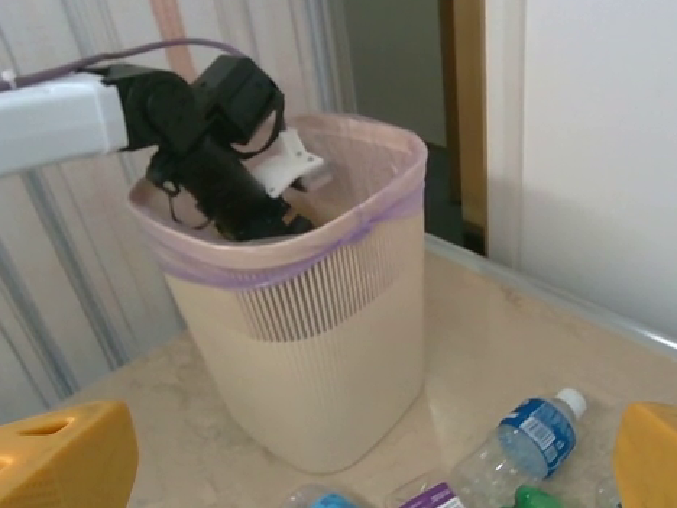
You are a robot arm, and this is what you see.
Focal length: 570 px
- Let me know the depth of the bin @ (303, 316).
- 47.8 centimetres
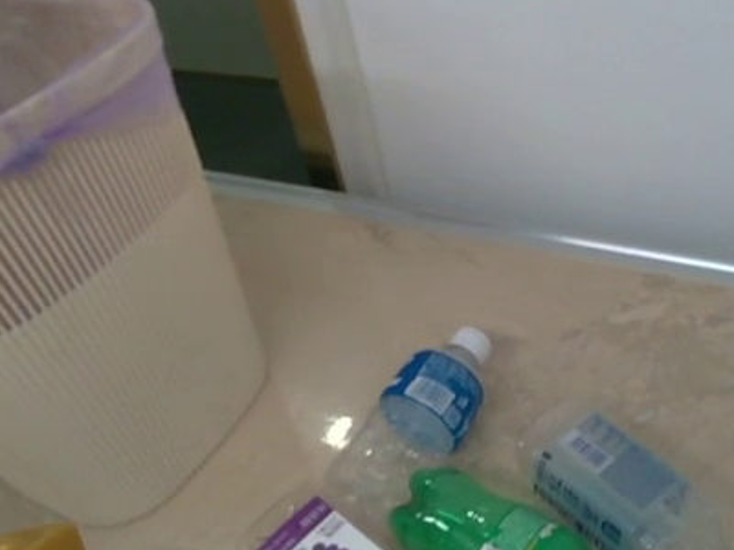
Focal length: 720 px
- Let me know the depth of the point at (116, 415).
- 48.0 centimetres
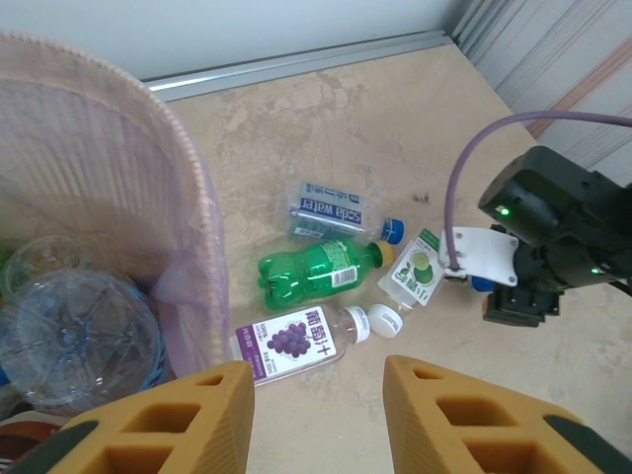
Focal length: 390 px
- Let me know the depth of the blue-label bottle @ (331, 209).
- 44.9 centimetres
